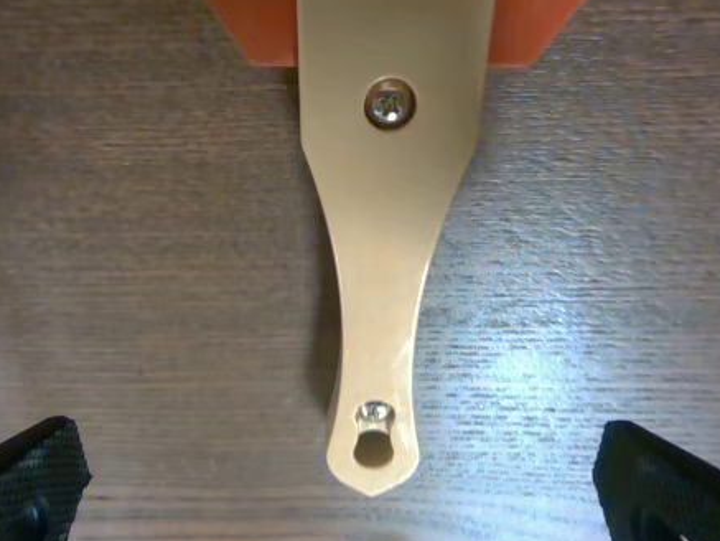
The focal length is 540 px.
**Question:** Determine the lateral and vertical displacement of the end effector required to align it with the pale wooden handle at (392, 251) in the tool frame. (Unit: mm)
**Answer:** 12 to the right, then 24 up

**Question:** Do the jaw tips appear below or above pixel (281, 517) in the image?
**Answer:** above

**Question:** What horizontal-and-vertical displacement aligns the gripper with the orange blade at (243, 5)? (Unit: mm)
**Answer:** 16 to the left, then 71 up

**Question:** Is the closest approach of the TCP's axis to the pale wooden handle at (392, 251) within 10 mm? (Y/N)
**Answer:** N

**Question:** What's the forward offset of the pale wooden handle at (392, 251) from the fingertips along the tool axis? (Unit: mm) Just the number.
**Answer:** 31

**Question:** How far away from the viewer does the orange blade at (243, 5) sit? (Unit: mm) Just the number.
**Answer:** 94

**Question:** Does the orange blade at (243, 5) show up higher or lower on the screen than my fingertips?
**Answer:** higher

